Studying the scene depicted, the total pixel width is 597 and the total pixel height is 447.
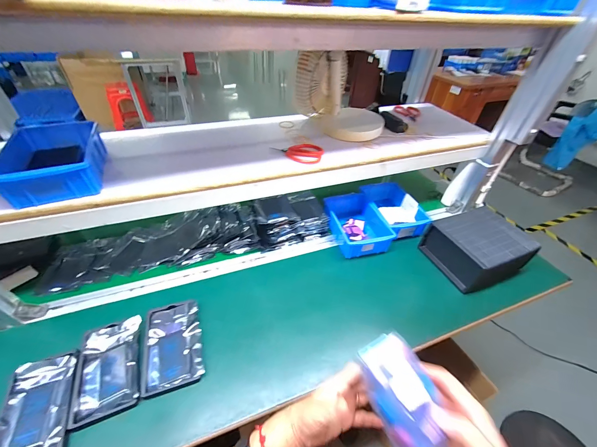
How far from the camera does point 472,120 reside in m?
2.331

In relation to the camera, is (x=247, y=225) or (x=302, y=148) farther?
(x=247, y=225)

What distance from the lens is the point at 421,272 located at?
659 millimetres

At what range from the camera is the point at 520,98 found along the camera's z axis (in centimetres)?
60.4

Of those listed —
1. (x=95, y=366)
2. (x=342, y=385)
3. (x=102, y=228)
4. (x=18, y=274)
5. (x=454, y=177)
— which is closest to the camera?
(x=342, y=385)

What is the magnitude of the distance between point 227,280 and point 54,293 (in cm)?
36.0

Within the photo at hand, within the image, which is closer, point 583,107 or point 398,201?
point 398,201

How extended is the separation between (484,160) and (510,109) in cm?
13.8

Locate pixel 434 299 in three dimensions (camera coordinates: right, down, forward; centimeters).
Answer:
(32.9, 18.4, 61.7)

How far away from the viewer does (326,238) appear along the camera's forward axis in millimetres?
719

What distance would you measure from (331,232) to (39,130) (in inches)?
26.48

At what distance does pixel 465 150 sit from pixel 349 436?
1011 millimetres

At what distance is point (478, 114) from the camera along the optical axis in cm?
227.9

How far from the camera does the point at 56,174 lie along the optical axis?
38.6 cm

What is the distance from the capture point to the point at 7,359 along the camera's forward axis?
18.01 inches

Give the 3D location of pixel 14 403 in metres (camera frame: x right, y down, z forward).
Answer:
(-0.446, 0.283, 0.402)

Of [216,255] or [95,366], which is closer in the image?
[95,366]

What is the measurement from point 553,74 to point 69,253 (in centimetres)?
116.8

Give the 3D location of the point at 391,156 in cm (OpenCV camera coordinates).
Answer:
(22.3, -16.1, 61.2)

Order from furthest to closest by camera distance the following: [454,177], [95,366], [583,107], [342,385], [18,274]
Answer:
1. [583,107]
2. [454,177]
3. [18,274]
4. [95,366]
5. [342,385]

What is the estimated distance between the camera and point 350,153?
600 millimetres

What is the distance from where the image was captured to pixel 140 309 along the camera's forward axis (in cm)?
51.4

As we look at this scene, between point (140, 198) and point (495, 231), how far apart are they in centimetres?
78.3
